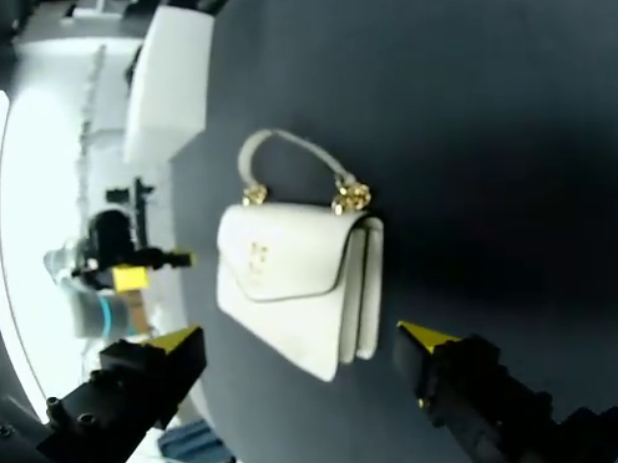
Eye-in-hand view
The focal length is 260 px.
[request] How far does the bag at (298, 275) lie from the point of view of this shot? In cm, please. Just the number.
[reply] 20.3
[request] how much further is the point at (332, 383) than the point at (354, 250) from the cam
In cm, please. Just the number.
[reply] 7.8
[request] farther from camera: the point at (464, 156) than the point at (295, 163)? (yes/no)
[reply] No.
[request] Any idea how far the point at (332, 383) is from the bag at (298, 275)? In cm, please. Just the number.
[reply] 16.0
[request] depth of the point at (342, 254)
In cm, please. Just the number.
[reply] 17.6
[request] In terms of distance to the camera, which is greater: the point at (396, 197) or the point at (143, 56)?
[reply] point at (143, 56)
